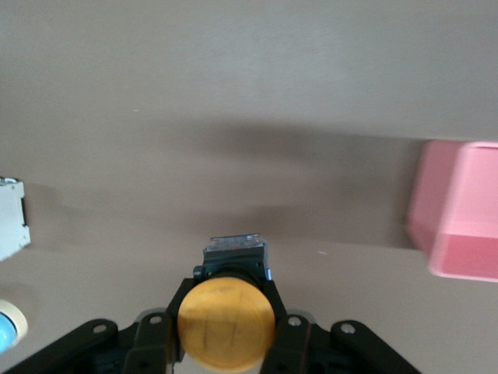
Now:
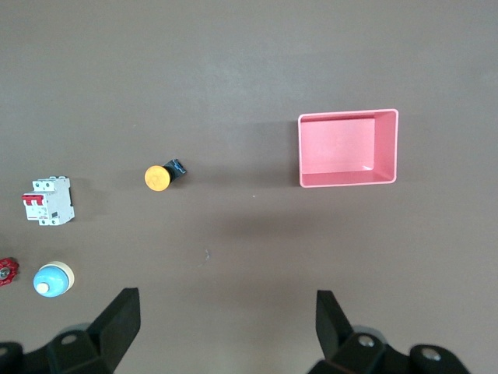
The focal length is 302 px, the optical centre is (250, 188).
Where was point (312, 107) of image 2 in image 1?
[461, 119]
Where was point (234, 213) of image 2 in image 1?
[286, 274]
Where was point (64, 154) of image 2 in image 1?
[16, 143]
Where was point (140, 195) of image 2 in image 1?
[136, 226]
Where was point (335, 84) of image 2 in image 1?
out of view
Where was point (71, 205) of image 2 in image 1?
[25, 224]
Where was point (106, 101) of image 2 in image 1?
[90, 60]
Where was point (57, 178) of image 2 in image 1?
[3, 181]
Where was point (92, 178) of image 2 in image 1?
[59, 188]
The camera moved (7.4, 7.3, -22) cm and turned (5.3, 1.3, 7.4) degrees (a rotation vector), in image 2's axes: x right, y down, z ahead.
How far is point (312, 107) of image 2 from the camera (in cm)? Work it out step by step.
Match in image 1: (461, 119)
Lens distortion: small
Without the rotation = (461, 119) rotated by (-5.3, -1.3, -7.4) degrees = (438, 124)
Shift in x = 438 - 312 = 126 px
Pixels from centre = 438 - 250 = 188 px
Depth = (focal length * move right - pixels from centre * move ahead) / shift = (302 * 7.4 - 188 * (-22)) / 126 = (2234.8 - (-4136)) / 126 = 6370.8 / 126 = 50.6 cm
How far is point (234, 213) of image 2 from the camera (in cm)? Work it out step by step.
Match in image 1: (286, 274)
Lens distortion: small
Without the rotation = (286, 274) rotated by (-5.3, -1.3, -7.4) degrees = (293, 300)
Shift in y = 300 - 213 = 87 px
Pixels from centre = 300 - 188 = 112 px
Depth = (focal length * move down - pixels from centre * move ahead) / shift = (302 * 7.3 - 112 * (-22)) / 87 = (2204.6 - (-2464)) / 87 = 4668.6 / 87 = 53.7 cm
